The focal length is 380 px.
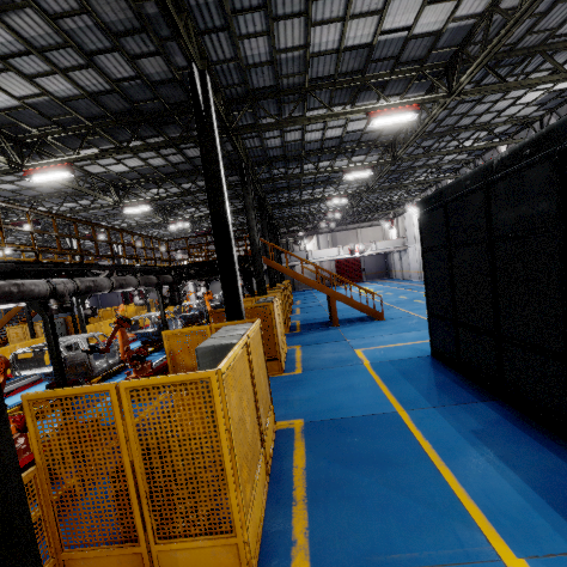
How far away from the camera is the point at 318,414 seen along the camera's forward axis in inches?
313

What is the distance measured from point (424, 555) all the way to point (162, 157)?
60.0 feet

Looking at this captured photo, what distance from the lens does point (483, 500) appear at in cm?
448

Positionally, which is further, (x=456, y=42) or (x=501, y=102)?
(x=501, y=102)

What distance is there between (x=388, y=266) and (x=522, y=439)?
179 feet

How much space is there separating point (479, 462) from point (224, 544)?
3810 millimetres

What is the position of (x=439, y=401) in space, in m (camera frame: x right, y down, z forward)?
(3.23, 2.47, 7.80)

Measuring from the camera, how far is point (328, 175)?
88.2 ft

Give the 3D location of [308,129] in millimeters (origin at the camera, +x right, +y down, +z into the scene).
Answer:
(1065, -6754, 17797)

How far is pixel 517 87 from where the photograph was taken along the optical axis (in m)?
13.5

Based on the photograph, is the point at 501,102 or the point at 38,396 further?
the point at 501,102

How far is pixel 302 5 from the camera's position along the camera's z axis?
964 centimetres

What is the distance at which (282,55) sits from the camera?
457 inches

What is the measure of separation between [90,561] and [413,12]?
43.0 ft

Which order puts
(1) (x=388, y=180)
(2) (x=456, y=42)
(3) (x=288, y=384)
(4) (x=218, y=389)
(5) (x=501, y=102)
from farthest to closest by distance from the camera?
(1) (x=388, y=180), (5) (x=501, y=102), (2) (x=456, y=42), (3) (x=288, y=384), (4) (x=218, y=389)

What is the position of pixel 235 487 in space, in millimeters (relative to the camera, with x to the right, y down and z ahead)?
(-485, 2033, 3622)

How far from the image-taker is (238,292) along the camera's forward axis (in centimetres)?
956

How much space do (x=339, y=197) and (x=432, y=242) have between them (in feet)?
61.6

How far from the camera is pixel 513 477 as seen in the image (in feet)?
16.0

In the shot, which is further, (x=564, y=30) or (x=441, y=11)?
(x=564, y=30)

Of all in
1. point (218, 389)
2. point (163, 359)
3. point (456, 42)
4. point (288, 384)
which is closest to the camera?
point (218, 389)

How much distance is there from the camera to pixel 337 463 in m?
5.80

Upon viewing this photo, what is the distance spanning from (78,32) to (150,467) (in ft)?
32.8
